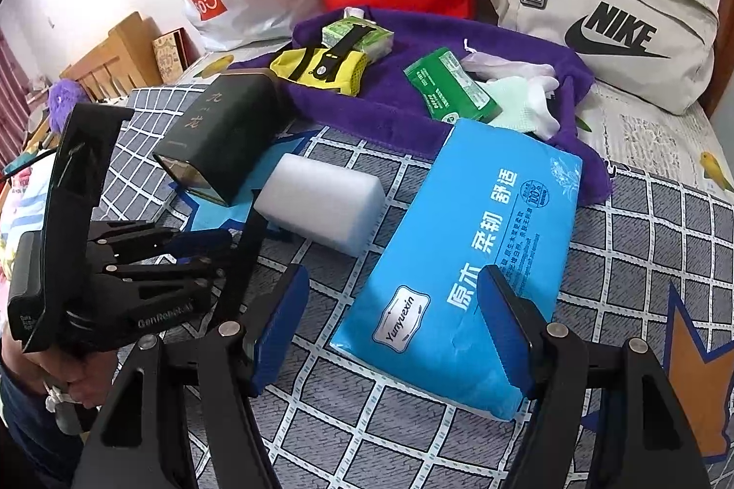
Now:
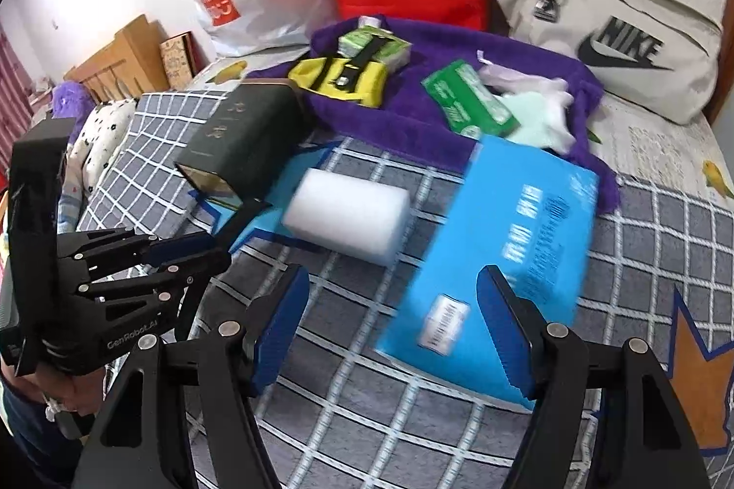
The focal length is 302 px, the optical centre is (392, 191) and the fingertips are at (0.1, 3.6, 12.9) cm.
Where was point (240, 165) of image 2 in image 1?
[212, 155]
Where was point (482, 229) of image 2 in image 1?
[451, 216]
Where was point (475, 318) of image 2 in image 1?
[436, 313]
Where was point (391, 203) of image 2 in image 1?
[360, 190]
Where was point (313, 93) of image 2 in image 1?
[291, 83]
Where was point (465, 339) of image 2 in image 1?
[424, 335]
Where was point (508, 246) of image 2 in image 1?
[479, 235]
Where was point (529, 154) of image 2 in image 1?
[507, 138]
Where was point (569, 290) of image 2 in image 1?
[548, 283]
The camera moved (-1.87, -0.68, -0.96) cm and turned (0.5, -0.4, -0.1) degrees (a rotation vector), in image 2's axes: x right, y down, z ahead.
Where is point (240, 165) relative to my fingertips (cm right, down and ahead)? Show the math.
Same point in image 1: (212, 155)
Lens distortion: too large to triangulate
Depth ≈ 21.6 cm
Right of the camera ≈ -12.1 cm
Down from the camera ≈ -2.0 cm
Offset = (right, down, depth) − fingertips = (-12.1, -2.0, 21.6) − (0.1, 3.6, 12.9) = (-12.2, -5.6, 8.7) cm
Between the fingers? no
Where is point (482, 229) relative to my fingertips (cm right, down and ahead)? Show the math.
Same point in image 1: (451, 216)
Lens distortion: too large to triangulate
Depth ≈ 15.5 cm
Right of the camera ≈ 4.8 cm
Down from the camera ≈ 2.0 cm
Offset = (right, down, depth) − fingertips = (4.8, 2.0, 15.5) − (0.1, 3.6, 12.9) = (4.7, -1.6, 2.6) cm
Between the fingers? no
